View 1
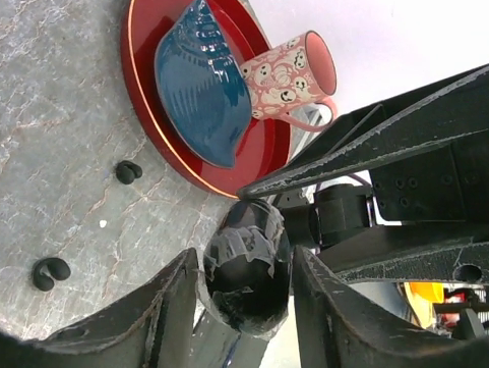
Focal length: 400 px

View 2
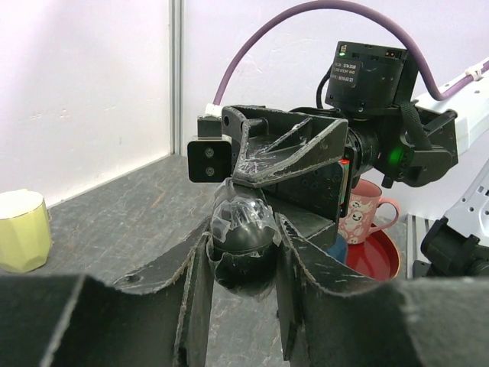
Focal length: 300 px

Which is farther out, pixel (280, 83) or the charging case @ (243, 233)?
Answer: Pixel (280, 83)
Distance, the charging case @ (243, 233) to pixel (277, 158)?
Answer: 6.1 cm
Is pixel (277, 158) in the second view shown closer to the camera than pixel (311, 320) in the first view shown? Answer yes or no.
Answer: No
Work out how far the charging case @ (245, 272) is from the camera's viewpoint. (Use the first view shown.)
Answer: 12.8 cm
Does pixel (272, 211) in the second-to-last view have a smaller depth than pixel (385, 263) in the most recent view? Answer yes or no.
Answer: Yes
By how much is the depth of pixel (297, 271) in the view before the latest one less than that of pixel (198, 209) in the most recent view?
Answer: 56.4 cm
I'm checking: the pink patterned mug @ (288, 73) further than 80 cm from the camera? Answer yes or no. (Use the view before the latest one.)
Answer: No
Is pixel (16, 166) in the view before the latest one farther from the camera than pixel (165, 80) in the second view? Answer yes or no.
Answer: No
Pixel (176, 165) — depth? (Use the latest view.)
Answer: 88.9 cm
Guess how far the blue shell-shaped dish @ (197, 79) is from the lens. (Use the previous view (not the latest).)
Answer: 46.0 cm
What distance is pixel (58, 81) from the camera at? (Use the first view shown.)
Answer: 35.5 cm
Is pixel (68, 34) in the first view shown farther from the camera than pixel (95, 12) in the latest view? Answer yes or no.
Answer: No
